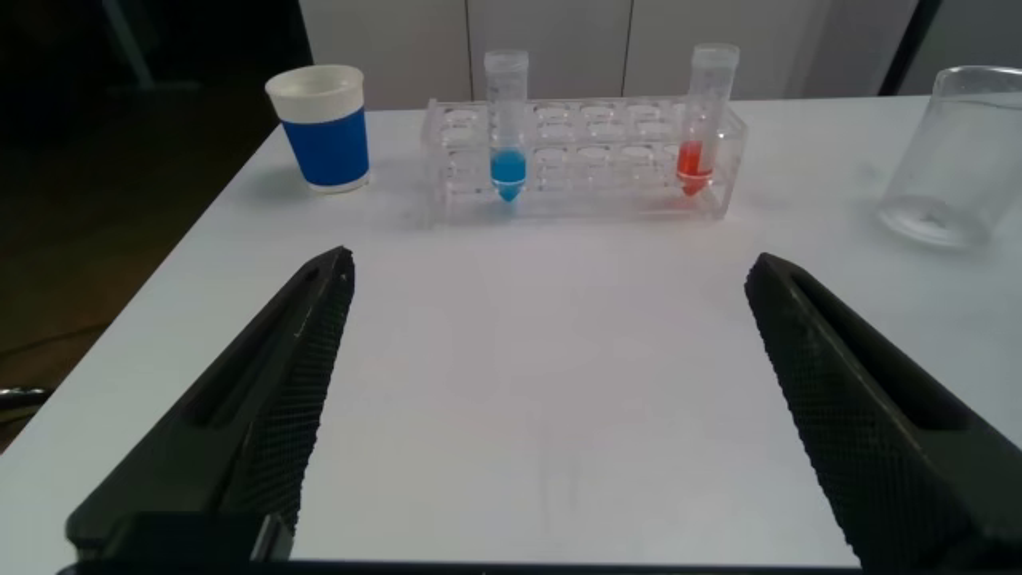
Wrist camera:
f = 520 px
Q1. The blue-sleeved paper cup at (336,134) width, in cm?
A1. A grasp on the blue-sleeved paper cup at (336,134) requires a jaw opening of about 6.3cm.

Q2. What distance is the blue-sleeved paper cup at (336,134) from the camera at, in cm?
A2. Along the camera's viewing axis, the blue-sleeved paper cup at (336,134) is 42.6cm out.

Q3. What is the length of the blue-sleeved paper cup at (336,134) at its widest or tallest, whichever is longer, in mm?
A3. In real life, the blue-sleeved paper cup at (336,134) is about 107mm long.

